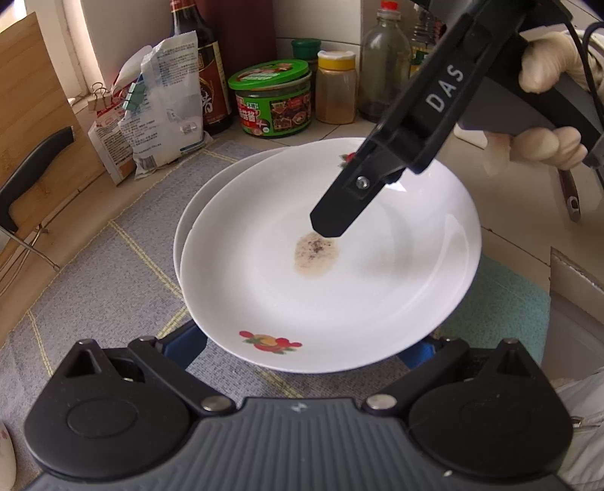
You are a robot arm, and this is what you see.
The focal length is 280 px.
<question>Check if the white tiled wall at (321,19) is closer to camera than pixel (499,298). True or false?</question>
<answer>false</answer>
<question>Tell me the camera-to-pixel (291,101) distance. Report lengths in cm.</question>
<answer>29.8 cm</answer>
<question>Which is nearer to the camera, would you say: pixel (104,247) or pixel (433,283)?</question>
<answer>pixel (433,283)</answer>
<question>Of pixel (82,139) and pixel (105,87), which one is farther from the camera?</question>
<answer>pixel (105,87)</answer>
